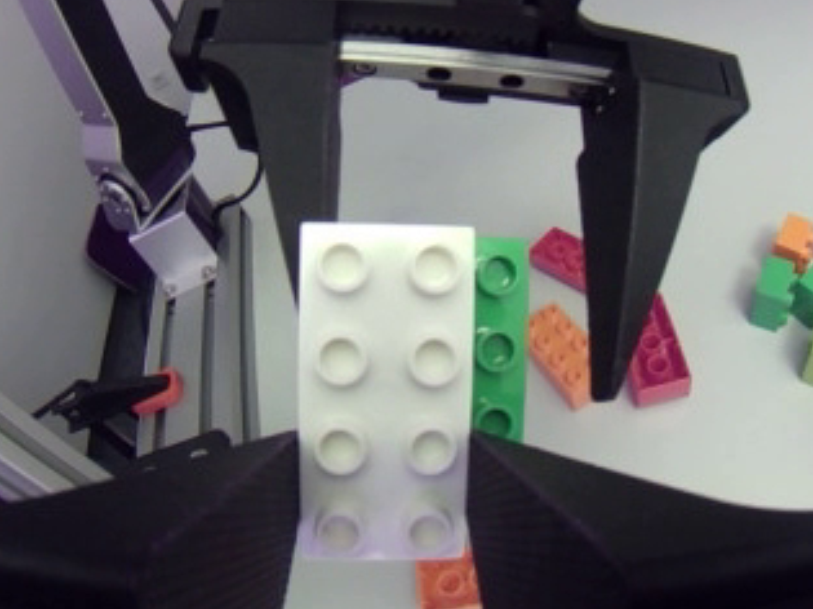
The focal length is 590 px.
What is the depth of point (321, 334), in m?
0.11
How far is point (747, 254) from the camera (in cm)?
34.3
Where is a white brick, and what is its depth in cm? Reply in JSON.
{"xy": [380, 372], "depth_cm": 10.7}
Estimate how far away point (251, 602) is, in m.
0.07
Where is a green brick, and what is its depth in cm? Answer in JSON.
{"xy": [499, 341], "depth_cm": 12.2}
